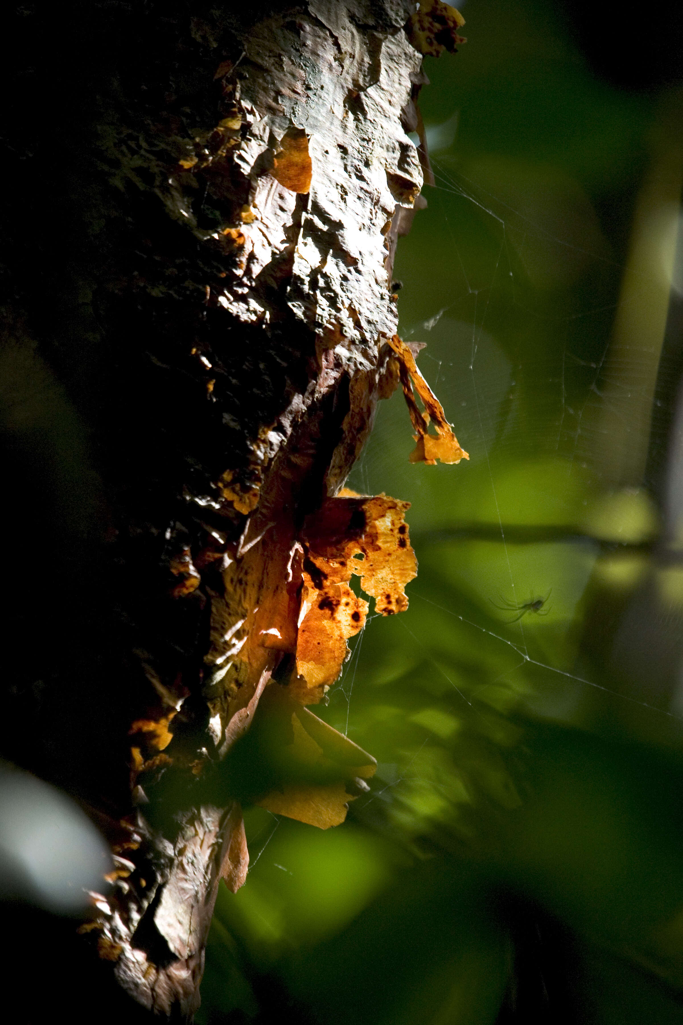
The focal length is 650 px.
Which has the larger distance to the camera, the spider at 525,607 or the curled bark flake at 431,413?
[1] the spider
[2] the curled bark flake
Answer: [1] the spider
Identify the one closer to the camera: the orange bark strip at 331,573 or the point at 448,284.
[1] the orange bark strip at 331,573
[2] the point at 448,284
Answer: [1] the orange bark strip at 331,573
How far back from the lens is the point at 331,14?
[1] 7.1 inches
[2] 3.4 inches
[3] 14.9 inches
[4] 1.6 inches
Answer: [1] 7.1 inches
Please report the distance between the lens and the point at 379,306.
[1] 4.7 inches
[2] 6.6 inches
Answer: [2] 6.6 inches
